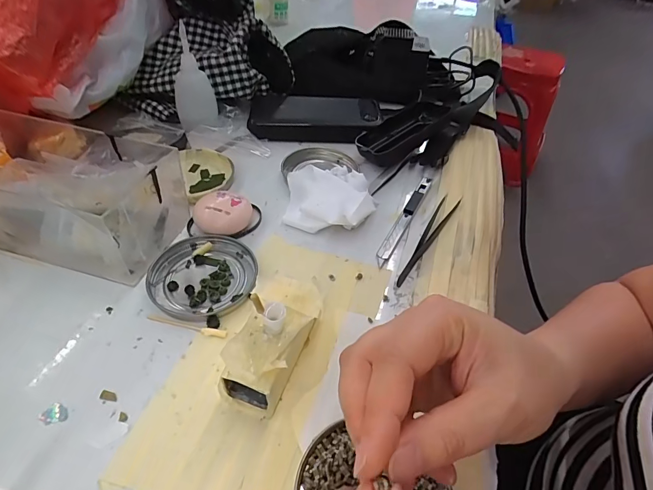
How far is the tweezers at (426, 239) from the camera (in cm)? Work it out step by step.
Opposite edges: (460, 198), (399, 287)
Actual span parallel to the image plane ≈ 9.5 cm
Span in the image = √((460 - 399)² + (287 - 198)²) = 108 px
Focal length ≈ 390 px
Depth = focal length · actual span / span in the image = 390 · 9.5 / 108 = 34.3 cm
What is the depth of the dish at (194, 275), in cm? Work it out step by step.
Opposite edges: (145, 278), (256, 278)
Actual span parallel to the image plane ≈ 8.6 cm
Span in the image = 256 - 145 = 111 px
Depth = focal length · actual span / span in the image = 390 · 8.6 / 111 = 30.2 cm
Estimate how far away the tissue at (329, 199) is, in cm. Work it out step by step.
Opposite edges: (286, 207), (376, 207)
Actual span parallel to the image plane ≈ 8.3 cm
Span in the image = 376 - 286 = 90 px
Depth = focal length · actual span / span in the image = 390 · 8.3 / 90 = 36.0 cm
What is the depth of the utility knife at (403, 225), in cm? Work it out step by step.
Opposite edges: (429, 177), (378, 264)
Actual span parallel to the image plane ≈ 9.4 cm
Span in the image = √((429 - 378)² + (264 - 177)²) = 101 px
Depth = focal length · actual span / span in the image = 390 · 9.4 / 101 = 36.3 cm
